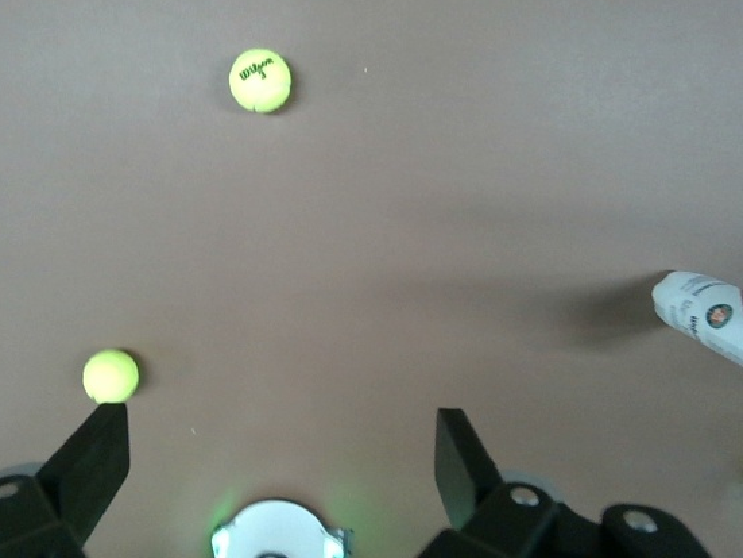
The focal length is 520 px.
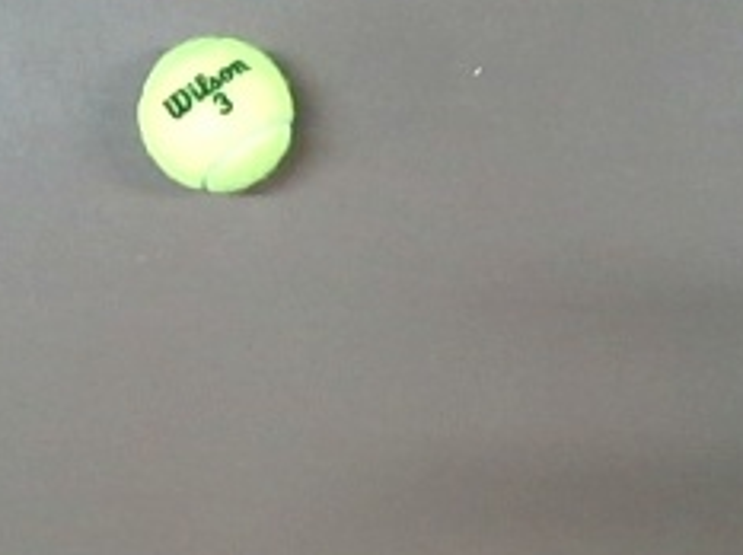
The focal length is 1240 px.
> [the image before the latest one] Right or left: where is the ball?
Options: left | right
left
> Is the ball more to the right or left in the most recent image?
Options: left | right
left
